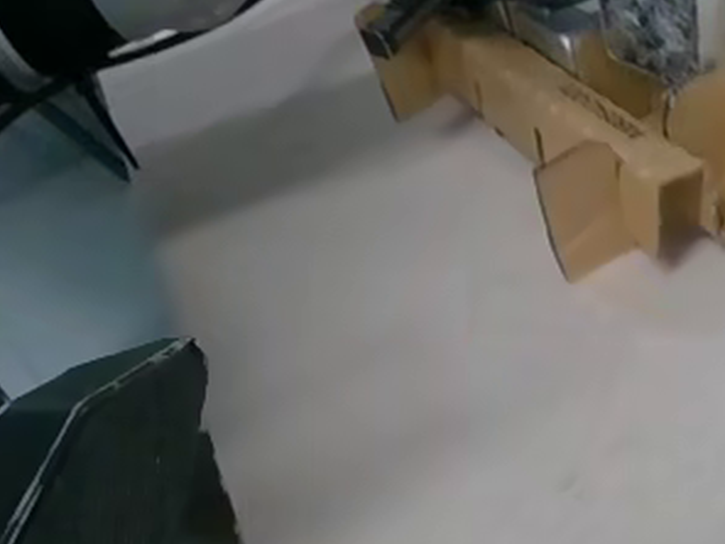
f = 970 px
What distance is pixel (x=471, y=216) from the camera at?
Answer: 357 millimeters.
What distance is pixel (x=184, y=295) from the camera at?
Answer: 383 millimeters.
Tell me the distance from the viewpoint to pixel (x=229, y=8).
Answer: 412 millimeters.
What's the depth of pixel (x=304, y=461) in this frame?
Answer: 303 millimeters.
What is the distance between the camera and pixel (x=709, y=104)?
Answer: 287 millimeters.
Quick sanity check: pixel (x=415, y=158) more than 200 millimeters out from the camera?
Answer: Yep.
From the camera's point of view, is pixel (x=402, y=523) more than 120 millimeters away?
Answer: Yep.
